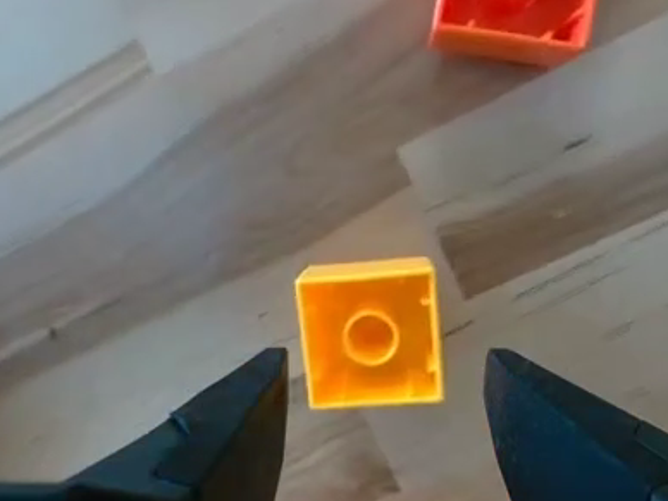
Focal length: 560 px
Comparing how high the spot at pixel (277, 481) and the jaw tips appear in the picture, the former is lower.
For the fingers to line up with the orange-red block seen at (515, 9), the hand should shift 1.0 inches to the right.
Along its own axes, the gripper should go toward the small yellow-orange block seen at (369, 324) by 0.2 inches to the left and 0.0 inches up.
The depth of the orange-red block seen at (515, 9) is 4.6 inches.
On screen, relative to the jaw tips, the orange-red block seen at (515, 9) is higher.
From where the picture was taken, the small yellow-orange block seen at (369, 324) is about 5.2 inches away.
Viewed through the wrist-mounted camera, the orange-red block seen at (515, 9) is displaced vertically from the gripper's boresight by 2.7 inches up.
